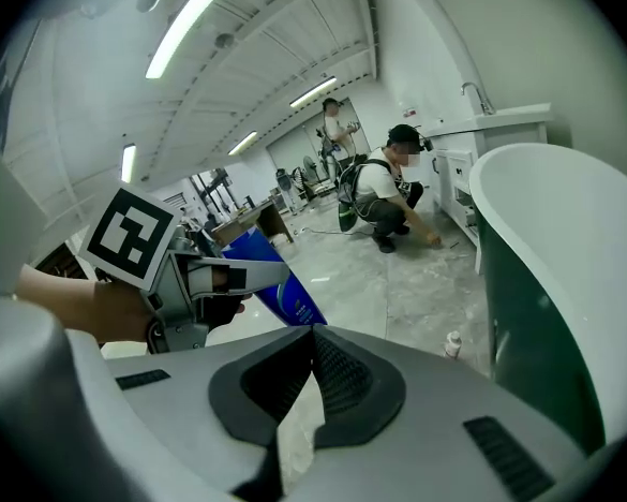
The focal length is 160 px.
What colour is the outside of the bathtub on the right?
The outside of the bathtub is dark green.
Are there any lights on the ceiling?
Yes, there are several long bright lights on the ceiling.
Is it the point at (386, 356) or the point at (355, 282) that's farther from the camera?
The point at (355, 282), I'd say.
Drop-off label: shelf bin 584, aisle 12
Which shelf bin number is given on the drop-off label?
Bin 584
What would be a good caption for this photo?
Gripper's view of a busy workshop with a bathtub
